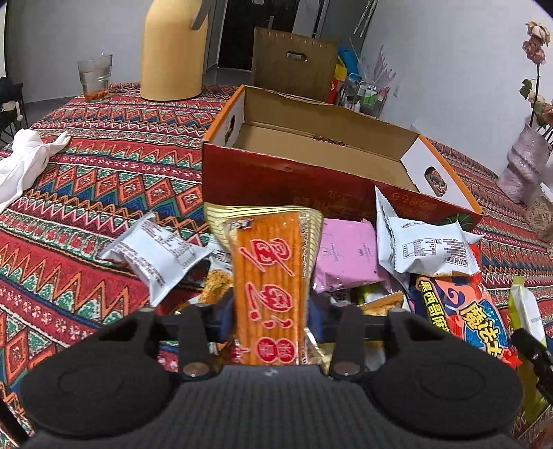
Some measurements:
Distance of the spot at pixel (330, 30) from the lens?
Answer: The depth is 2130 millimeters.
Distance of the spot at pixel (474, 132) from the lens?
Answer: The depth is 838 millimeters.
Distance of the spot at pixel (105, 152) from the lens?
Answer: The depth is 288 millimeters.
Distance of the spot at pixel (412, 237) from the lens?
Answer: The depth is 184 millimeters.
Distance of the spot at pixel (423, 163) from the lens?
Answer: The depth is 367 millimeters.
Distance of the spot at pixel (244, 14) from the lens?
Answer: The depth is 3219 millimeters.
